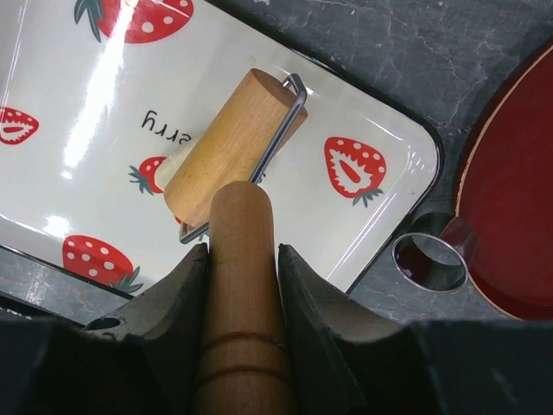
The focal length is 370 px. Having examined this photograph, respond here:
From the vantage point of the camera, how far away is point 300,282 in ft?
0.331

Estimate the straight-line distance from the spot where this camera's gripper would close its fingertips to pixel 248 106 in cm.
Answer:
8.3

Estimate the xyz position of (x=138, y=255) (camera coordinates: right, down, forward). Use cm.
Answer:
(-13.0, 4.5, 34.1)

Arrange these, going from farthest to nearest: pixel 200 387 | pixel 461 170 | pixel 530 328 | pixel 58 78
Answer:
1. pixel 461 170
2. pixel 58 78
3. pixel 200 387
4. pixel 530 328

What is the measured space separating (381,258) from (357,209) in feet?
0.198

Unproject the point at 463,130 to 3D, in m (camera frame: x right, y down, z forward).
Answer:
(0.150, -0.062, 0.312)

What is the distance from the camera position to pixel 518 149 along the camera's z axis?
317 millimetres

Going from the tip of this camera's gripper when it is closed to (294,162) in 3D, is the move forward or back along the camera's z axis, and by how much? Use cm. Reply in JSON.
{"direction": "forward", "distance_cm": 16.2}

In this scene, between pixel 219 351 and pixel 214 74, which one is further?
pixel 214 74

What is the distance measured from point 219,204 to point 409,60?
21.3 cm

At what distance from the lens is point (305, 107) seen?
0.291 m

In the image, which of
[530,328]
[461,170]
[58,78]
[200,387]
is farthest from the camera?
[461,170]

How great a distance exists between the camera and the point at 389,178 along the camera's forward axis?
320mm

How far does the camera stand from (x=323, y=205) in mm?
329

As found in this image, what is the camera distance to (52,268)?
1.080ft

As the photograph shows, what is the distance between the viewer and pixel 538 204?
1.117ft

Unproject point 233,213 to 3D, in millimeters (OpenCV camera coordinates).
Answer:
(-16, 2, 142)

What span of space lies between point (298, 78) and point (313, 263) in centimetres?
16.7

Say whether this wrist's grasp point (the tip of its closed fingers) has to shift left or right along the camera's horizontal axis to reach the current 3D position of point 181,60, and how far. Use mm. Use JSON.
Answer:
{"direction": "left", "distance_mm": 58}

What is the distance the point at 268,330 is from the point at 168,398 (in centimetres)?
4.4

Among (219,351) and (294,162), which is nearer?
(219,351)

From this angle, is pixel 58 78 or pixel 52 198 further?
pixel 52 198

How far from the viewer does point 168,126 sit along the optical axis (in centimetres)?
29.2

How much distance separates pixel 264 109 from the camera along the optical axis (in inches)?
7.50

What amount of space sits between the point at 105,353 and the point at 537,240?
40.8 centimetres

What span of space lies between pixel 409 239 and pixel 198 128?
8.25 inches

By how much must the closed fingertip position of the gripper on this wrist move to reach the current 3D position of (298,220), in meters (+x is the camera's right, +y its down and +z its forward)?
(0.031, -0.006, 0.186)
